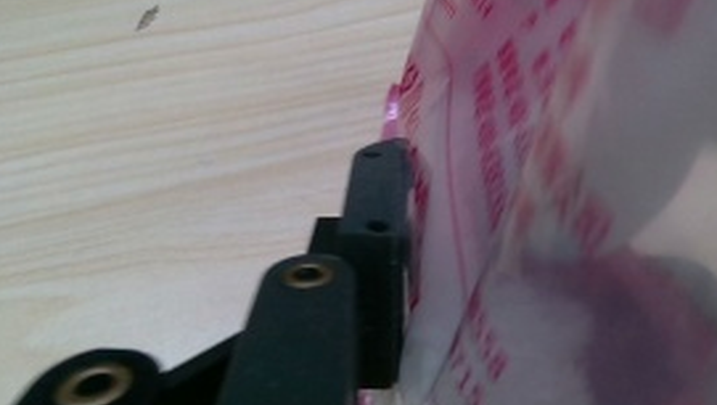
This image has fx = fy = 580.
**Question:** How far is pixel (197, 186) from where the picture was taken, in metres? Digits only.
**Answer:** 0.184

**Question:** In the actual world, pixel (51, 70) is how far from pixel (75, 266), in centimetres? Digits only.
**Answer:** 9.1

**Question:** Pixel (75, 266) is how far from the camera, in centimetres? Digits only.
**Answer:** 17.1

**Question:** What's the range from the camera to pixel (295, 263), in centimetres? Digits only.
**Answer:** 8.1

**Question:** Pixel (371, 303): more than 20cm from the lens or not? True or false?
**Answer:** false

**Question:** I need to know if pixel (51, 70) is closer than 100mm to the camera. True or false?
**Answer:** false

